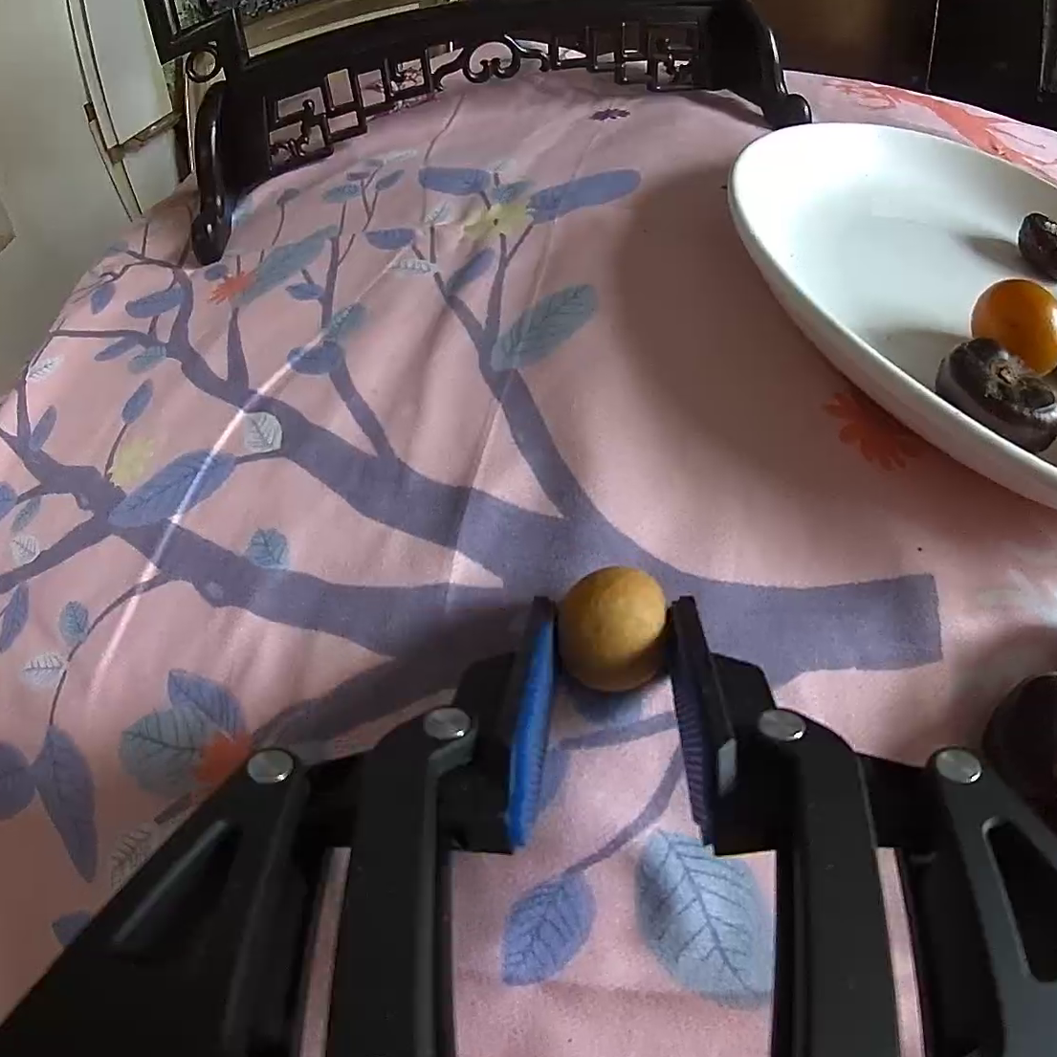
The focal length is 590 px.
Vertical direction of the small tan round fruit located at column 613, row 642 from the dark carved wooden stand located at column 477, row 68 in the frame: down
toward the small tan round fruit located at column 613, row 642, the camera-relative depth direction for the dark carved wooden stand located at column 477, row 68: closer
